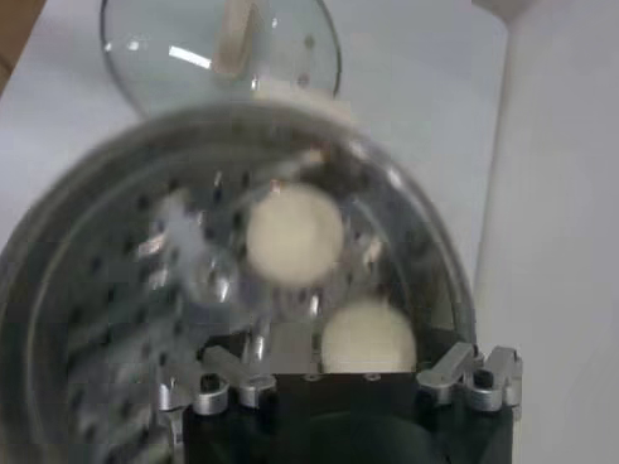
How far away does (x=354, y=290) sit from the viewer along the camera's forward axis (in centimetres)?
34.8

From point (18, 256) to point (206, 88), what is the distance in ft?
1.08

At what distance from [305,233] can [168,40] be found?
0.34m

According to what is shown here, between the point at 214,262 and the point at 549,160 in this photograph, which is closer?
the point at 214,262

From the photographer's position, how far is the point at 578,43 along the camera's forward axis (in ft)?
1.81

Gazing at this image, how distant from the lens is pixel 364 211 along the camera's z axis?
1.133 ft

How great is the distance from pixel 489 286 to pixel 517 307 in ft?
0.17

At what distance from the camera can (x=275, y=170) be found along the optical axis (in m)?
0.34

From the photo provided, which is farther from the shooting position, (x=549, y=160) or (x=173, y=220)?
(x=549, y=160)

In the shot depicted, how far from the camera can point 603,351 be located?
0.41 meters

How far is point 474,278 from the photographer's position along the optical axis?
22.95 inches

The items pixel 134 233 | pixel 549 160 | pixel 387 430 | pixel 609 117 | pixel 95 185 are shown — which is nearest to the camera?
pixel 387 430

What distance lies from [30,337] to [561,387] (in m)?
0.49

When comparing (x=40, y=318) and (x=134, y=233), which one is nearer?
(x=40, y=318)

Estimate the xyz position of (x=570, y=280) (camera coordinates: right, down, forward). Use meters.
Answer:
(0.297, 0.055, 0.466)

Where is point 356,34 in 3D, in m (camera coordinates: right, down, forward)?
(0.064, -0.272, 0.575)

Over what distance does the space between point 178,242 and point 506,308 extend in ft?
1.41

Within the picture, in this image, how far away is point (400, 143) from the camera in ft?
1.86

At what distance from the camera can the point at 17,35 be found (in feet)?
3.76

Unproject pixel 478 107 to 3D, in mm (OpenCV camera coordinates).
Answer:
(256, -188, 627)

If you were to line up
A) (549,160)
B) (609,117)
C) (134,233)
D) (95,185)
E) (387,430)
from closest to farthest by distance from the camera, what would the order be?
(387,430) → (95,185) → (134,233) → (609,117) → (549,160)

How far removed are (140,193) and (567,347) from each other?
0.46m

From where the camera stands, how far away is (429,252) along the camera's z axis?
31.6 cm
